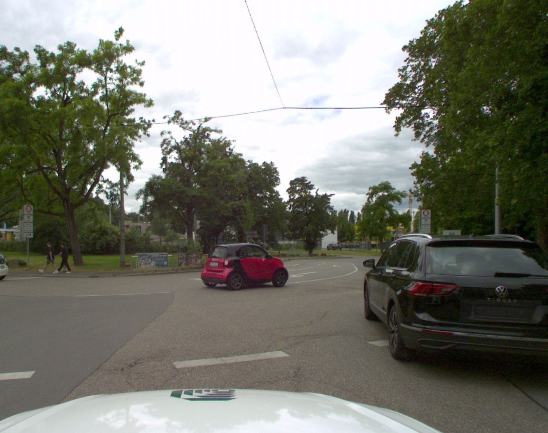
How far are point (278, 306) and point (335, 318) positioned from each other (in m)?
1.67

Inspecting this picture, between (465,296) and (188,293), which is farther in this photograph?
(188,293)

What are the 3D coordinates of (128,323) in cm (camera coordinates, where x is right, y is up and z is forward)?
(-274, -197, 695)

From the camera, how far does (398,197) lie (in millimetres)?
74457

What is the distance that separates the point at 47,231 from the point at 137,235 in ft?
33.9

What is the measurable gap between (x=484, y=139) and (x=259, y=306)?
1249 cm

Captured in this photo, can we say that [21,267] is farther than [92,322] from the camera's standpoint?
Yes

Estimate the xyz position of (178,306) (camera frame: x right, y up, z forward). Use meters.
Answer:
(-2.28, -2.10, 8.95)

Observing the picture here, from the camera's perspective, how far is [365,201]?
76897mm

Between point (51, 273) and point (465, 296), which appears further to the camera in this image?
point (51, 273)

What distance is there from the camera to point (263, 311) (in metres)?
8.52

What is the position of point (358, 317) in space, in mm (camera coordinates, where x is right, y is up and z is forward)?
(1591, -1995, 8210)

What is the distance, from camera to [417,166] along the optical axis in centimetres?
2987

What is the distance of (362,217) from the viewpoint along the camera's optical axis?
75421 millimetres

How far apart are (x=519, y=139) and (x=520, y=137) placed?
0.44 metres

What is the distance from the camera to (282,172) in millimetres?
52118

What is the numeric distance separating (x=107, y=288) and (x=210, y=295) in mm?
4060

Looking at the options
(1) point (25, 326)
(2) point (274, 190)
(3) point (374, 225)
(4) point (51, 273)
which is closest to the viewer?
(1) point (25, 326)

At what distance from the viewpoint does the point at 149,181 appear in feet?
91.3

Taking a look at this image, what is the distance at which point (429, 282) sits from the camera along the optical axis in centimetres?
482

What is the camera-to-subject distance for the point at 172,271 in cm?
2259

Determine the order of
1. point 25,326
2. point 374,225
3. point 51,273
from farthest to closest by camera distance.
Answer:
point 374,225 > point 51,273 > point 25,326

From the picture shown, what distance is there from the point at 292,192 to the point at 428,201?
1430 inches
